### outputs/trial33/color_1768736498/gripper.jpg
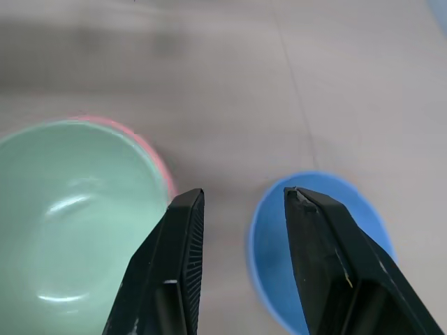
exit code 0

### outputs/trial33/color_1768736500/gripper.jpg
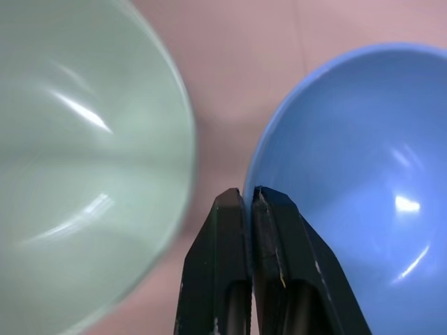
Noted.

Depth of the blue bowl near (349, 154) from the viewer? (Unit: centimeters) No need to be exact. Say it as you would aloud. Thirteen centimetres.
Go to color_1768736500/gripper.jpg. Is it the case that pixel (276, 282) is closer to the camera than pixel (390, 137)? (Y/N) Y.
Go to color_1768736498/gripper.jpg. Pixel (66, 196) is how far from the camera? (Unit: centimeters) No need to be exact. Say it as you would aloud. Nineteen centimetres.
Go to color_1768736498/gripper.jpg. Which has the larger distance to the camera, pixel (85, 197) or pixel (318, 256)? Pixel (85, 197).
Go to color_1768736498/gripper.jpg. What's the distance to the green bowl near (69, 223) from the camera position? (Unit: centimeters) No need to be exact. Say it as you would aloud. Nineteen centimetres.
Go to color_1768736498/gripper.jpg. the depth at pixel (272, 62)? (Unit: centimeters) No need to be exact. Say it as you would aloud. Thirty-four centimetres.
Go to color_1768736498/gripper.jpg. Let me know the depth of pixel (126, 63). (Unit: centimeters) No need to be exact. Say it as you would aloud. Twenty-seven centimetres.
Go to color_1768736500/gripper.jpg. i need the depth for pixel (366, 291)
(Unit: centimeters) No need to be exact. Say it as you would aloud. Thirteen centimetres.
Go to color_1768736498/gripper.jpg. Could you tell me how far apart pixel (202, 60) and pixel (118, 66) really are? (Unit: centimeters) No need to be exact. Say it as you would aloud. Nine centimetres.
